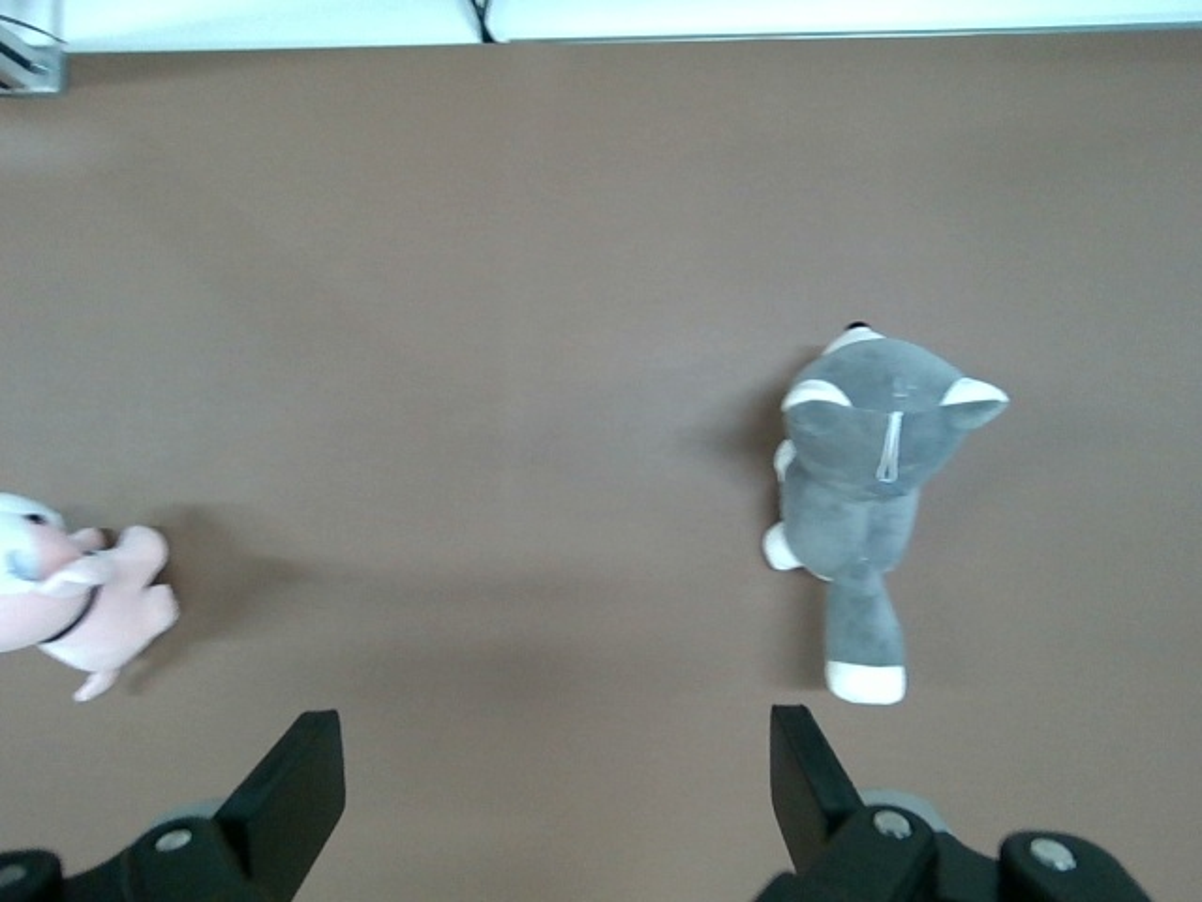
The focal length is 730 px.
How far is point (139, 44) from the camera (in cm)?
65.6
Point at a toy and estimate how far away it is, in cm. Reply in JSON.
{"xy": [81, 600], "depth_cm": 53.9}
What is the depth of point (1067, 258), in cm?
61.6
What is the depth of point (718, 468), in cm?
62.7
